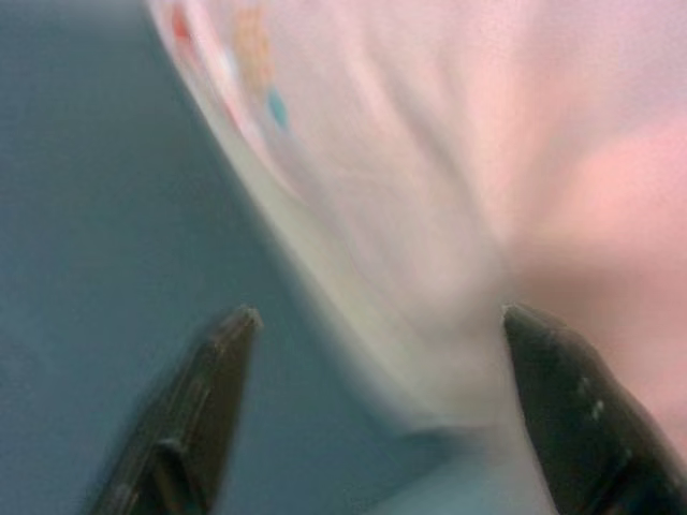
Q: The surface at [232, 401]: more than 20 cm from the lens or not?
A: no
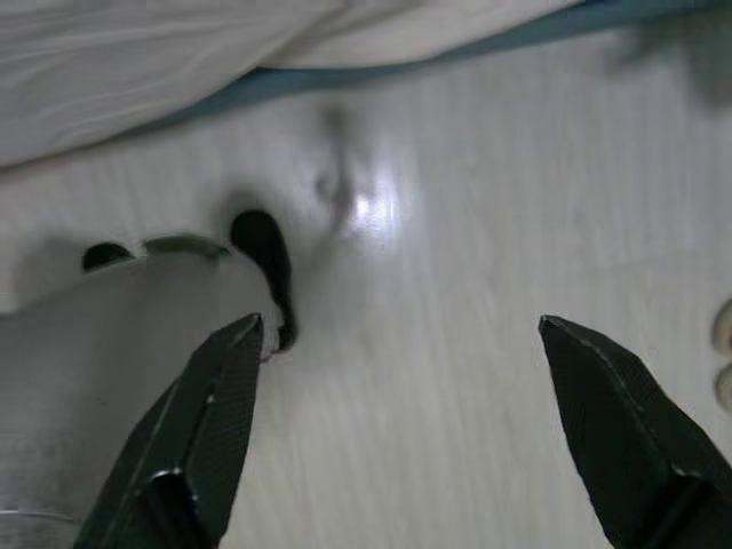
Q: The surface at [618, 421]: more than 6 cm from the lens or not?
A: yes
